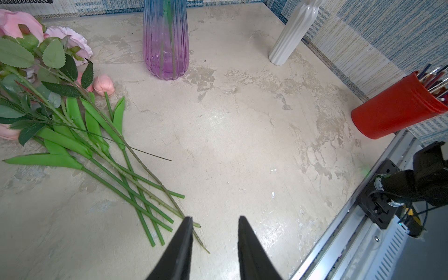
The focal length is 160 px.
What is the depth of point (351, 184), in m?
0.381
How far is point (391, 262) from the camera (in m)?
0.317
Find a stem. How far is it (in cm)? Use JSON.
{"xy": [84, 169], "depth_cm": 25.3}
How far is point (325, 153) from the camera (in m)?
0.405
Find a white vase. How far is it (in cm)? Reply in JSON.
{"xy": [304, 15], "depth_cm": 39.6}
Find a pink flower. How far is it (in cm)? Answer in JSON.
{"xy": [77, 41], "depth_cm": 31.0}
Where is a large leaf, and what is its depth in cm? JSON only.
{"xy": [53, 56], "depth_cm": 26.2}
